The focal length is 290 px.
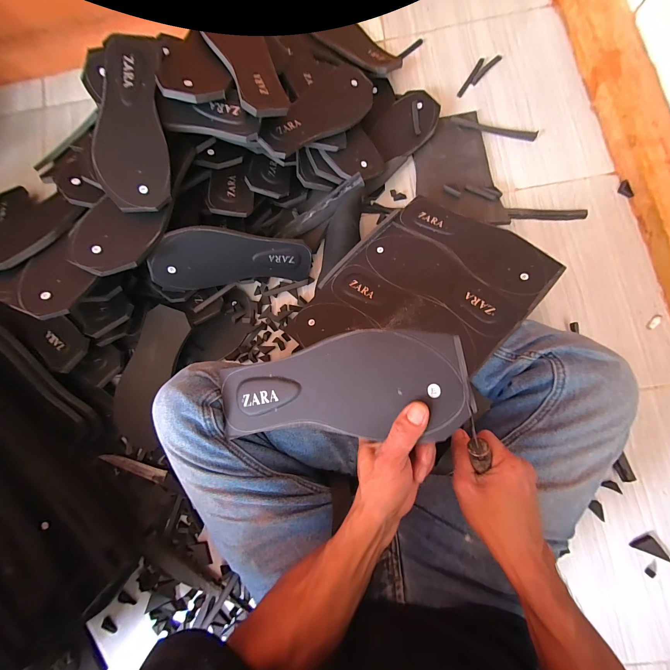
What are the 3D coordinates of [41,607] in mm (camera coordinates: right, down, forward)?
(-377, 350, 369)

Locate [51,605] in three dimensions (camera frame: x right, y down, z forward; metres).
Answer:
(-0.373, 0.357, 0.379)

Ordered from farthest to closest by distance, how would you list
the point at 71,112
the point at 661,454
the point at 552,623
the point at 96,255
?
the point at 71,112 > the point at 661,454 > the point at 96,255 > the point at 552,623

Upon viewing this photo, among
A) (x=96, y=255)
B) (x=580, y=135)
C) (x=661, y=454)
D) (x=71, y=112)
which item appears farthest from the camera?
(x=71, y=112)

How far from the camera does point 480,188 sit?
1.759 ft

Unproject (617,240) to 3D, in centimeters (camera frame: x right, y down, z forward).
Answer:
(51.3, -17.2, 52.3)

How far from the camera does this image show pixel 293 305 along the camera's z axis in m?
0.551

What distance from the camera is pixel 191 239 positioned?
1.444 ft

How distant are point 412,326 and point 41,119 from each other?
935 mm

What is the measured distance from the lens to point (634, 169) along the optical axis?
20.48 inches

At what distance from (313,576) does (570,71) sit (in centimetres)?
95.3

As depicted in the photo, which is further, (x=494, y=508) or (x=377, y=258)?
(x=377, y=258)

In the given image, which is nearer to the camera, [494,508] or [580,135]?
[494,508]

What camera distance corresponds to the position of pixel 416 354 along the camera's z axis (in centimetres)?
25.7

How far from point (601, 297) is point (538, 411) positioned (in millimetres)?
320

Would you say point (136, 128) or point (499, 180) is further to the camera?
point (499, 180)

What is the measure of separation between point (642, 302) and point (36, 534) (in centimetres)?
103.6

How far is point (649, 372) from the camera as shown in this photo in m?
0.495

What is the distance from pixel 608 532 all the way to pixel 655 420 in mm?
200

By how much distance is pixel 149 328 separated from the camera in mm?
477

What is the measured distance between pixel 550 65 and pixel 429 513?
0.857 meters

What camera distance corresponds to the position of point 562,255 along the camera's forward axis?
535mm

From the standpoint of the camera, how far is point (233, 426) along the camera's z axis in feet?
1.065
